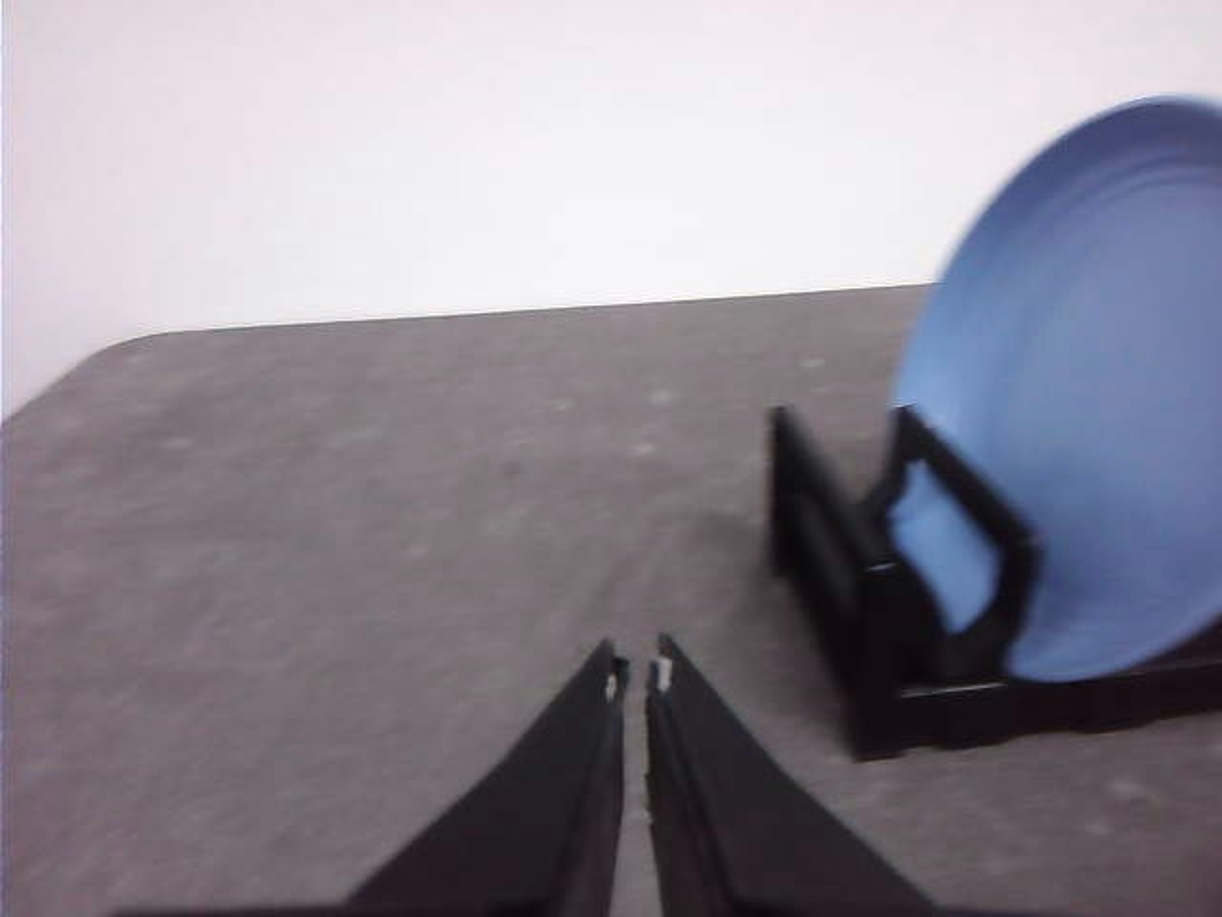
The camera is 9 in above the table.
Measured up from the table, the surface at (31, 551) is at 0 in.
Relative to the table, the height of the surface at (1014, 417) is 3 in.
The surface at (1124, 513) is 3 in above the table.
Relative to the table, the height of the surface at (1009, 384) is 3 in.
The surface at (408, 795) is 0 in above the table.
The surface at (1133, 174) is 7 in above the table.
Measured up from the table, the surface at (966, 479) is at 3 in.
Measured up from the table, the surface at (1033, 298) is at 4 in.
